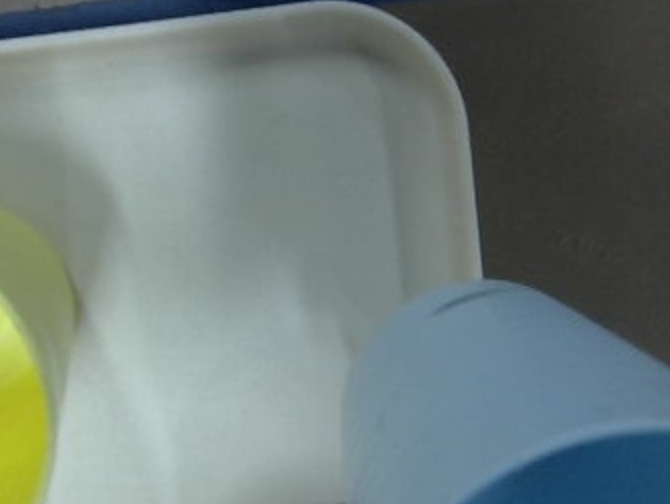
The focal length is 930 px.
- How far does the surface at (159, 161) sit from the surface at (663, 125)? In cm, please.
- 13.4 centimetres
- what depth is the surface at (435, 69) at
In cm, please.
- 23.4 centimetres
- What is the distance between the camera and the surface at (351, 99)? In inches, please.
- 9.4 inches
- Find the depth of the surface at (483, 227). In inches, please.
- 10.0 inches
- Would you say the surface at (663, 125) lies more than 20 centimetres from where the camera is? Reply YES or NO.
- YES
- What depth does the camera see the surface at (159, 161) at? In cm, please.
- 23.8 centimetres
